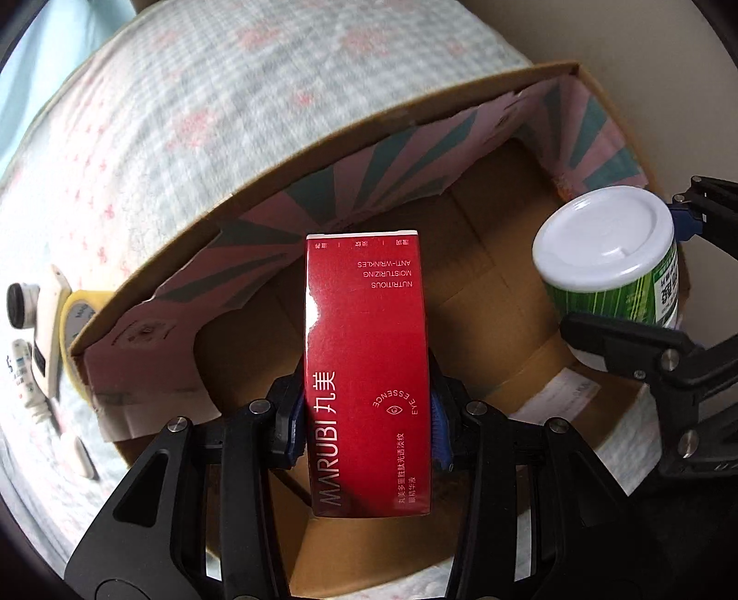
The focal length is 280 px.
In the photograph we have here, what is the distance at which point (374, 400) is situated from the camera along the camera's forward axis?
8.2cm

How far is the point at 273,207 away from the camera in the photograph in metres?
0.097

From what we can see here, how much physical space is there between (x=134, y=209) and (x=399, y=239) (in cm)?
22.4

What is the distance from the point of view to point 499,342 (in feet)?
0.592

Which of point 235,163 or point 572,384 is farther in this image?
point 235,163

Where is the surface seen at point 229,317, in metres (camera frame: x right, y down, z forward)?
(-0.091, 0.023, 0.167)

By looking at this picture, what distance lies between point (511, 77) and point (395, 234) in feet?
0.306

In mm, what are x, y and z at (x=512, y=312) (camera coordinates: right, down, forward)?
(100, 21, 182)

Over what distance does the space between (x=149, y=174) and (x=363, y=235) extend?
0.212 meters

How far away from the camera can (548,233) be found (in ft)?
0.350

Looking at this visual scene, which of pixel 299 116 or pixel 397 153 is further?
pixel 299 116

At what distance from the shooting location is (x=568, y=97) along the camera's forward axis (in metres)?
0.116

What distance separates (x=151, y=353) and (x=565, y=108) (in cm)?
29.2

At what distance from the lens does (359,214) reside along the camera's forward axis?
0.155 m

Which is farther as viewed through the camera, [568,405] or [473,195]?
[473,195]

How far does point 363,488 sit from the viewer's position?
0.074m

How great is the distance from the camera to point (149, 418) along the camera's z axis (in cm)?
9.8

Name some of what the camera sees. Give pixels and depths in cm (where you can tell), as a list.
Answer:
- red MARUBI box (367, 360): 8.6 cm
- open cardboard box (323, 139): 8.3 cm
- small white bottle (26, 379)
- white remote-like stick (49, 323)
- white case (79, 457)
- checked bedspread (231, 93): 18.0 cm
